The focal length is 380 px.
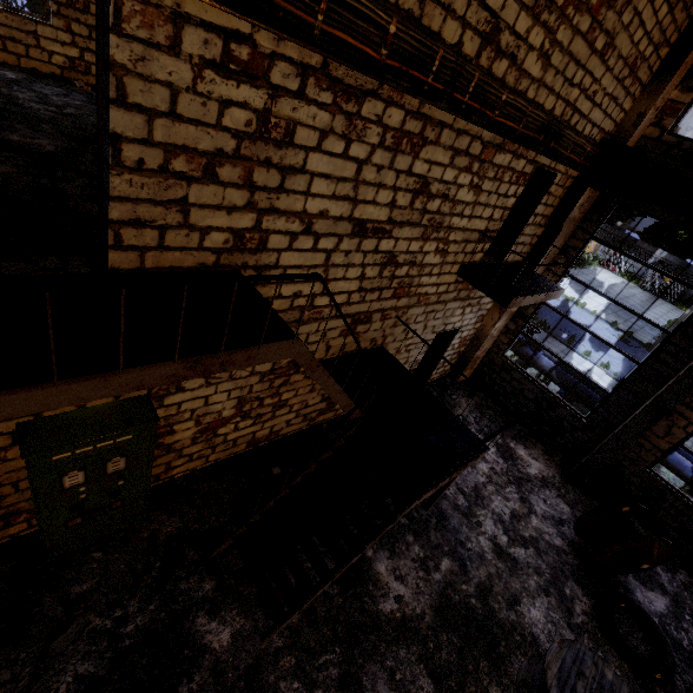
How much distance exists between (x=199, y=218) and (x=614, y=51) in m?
7.95

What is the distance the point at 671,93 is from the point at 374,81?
8.44 m

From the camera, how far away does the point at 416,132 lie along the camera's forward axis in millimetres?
5071

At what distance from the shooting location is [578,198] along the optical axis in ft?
29.9

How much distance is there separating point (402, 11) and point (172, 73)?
254cm

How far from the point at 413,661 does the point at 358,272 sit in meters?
6.07

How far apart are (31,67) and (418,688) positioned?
48.6 feet

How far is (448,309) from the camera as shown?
31.0 feet

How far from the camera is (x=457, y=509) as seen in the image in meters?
8.55

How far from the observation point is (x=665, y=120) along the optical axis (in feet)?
28.0

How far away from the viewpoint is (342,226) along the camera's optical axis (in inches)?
211

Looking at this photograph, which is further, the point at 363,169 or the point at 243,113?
the point at 363,169

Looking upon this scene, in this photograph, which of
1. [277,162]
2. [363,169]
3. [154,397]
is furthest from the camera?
[154,397]

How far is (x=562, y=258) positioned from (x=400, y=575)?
8.93 meters

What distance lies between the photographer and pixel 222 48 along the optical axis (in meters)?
3.11

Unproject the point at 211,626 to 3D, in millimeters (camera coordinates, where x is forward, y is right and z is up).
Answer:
(5369, -1910, -3927)

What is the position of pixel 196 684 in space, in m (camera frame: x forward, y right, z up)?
(4.86, -1.92, -4.27)

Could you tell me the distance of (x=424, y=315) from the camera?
8853mm

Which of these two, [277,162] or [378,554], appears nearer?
[277,162]

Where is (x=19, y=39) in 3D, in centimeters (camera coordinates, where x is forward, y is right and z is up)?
(826, -755, 709)

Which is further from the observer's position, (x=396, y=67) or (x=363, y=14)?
(x=396, y=67)

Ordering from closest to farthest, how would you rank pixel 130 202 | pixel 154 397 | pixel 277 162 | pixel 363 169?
pixel 130 202, pixel 277 162, pixel 363 169, pixel 154 397

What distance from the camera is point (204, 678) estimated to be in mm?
4932
